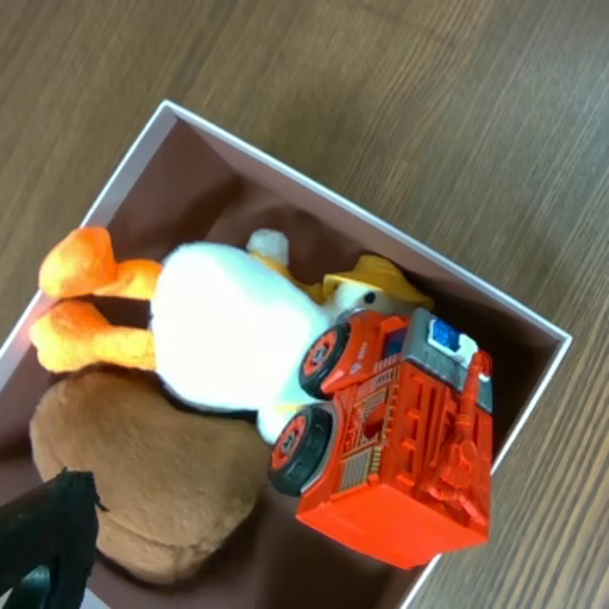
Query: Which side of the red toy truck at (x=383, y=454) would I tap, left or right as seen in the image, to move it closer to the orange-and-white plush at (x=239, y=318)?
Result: right
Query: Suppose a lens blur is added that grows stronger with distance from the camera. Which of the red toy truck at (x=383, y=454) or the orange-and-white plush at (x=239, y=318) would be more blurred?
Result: the orange-and-white plush
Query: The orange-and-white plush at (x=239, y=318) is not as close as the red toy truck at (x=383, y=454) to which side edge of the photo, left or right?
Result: right
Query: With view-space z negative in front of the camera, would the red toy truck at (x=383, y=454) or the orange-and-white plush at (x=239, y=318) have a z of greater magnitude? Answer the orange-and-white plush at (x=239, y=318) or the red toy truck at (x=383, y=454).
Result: the orange-and-white plush
